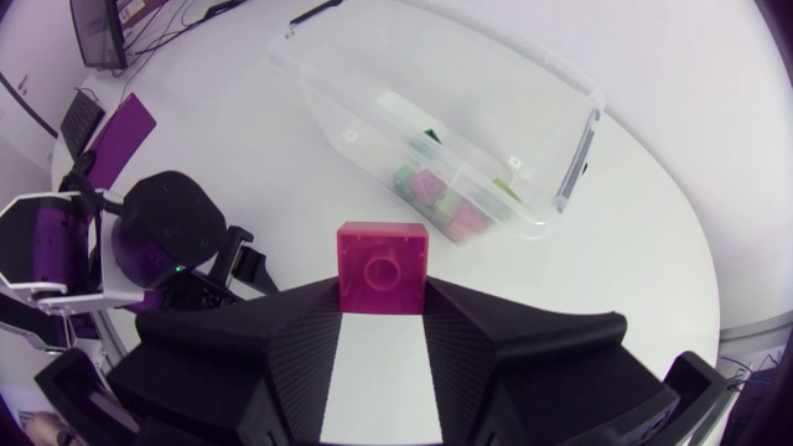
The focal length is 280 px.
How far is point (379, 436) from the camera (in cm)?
24.5
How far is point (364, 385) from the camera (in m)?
0.27
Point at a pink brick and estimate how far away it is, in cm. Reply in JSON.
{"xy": [383, 258], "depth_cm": 9.2}
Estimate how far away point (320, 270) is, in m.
0.32
